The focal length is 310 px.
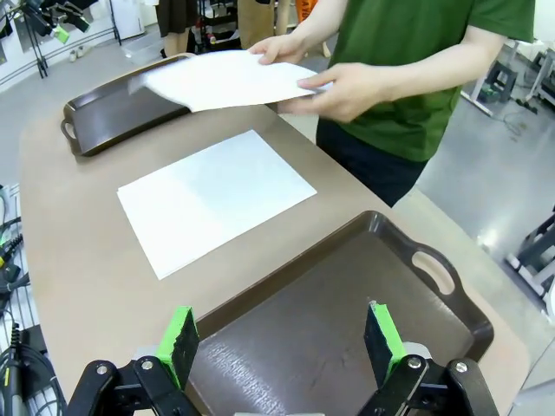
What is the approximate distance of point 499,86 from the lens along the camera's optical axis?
8.808 feet

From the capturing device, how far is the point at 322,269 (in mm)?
444

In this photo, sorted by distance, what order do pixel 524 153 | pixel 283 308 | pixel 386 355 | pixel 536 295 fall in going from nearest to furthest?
pixel 386 355 → pixel 283 308 → pixel 536 295 → pixel 524 153

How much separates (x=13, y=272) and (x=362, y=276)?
74.3cm

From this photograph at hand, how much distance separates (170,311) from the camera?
0.402 meters

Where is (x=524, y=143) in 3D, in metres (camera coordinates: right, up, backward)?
(2.357, 0.727, -2.287)

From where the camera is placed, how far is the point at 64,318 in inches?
14.85

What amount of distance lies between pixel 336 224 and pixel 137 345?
35.1 cm

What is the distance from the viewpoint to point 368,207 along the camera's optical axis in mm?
525

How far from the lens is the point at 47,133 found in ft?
2.115

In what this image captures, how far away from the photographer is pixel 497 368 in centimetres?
35.2

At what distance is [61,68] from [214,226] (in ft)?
13.602

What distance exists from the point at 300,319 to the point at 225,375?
0.123m

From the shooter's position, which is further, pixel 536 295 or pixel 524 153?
pixel 524 153

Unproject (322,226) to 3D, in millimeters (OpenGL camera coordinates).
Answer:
(69, -12, -498)

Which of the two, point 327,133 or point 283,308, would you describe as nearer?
point 283,308

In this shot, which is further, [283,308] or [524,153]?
[524,153]

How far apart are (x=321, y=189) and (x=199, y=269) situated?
0.249m

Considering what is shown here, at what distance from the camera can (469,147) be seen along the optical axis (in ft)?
6.968

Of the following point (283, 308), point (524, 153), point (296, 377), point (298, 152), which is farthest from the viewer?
point (524, 153)

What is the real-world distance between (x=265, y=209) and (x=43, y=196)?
464 mm

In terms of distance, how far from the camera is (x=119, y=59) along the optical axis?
9.785 feet

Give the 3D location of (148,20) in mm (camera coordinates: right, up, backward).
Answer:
(-1764, 2695, -3388)
